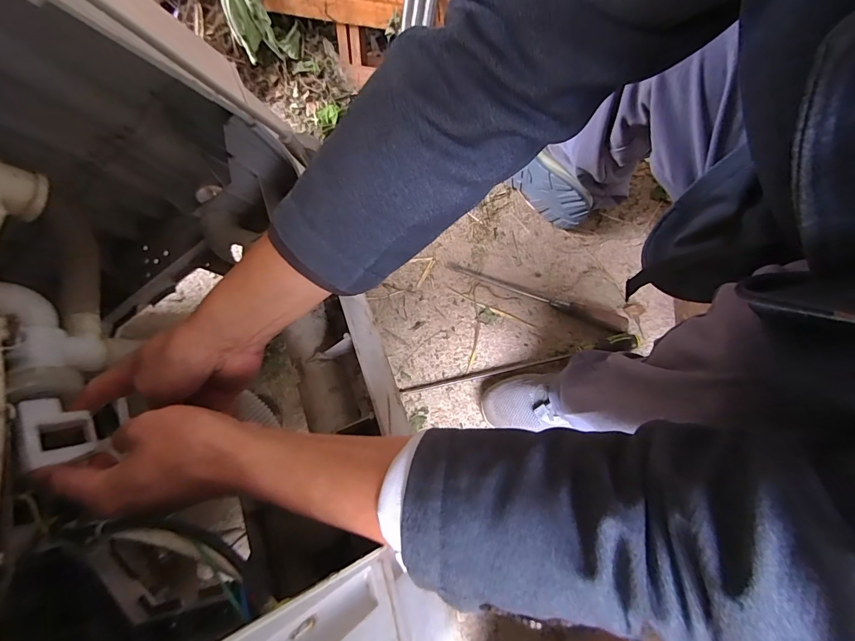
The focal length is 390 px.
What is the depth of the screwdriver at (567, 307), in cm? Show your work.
Edge pixels: (450, 263), (627, 333)
Actual size parallel to the image plane ≈ 32.6 cm
Size in the image = √((627 − 450)² + (333 − 263)²) = 190 px
Depth = focal length × actual size ÷ size in the image = 390 × 32.6 ÷ 190 = 66.9 cm
